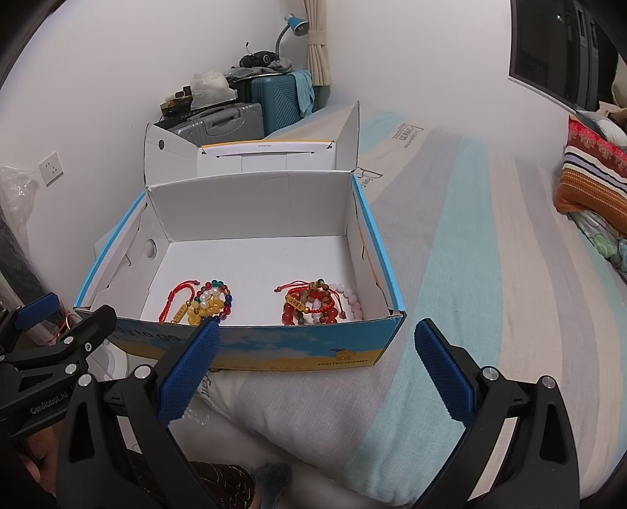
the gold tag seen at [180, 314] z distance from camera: 0.29 m
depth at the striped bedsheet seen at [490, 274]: 0.35 m
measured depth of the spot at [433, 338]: 0.09 m
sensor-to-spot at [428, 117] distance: 1.00 m
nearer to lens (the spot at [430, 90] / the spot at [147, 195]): the spot at [147, 195]
